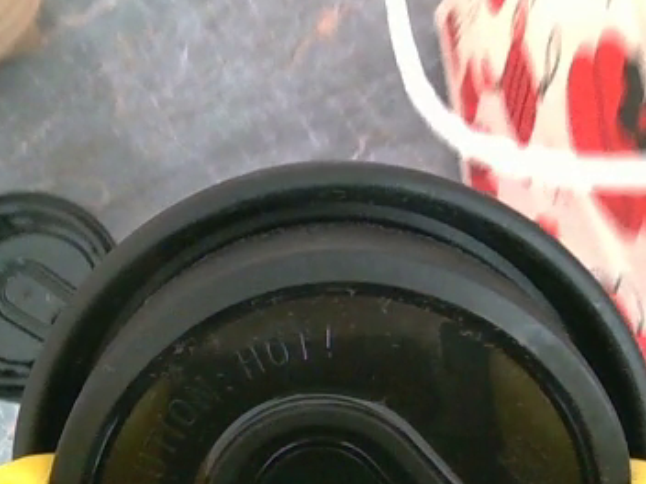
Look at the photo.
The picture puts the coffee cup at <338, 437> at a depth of 85 millimetres.
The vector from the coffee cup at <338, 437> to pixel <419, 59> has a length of 352 millimetres.
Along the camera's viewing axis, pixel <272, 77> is 401 millimetres out.
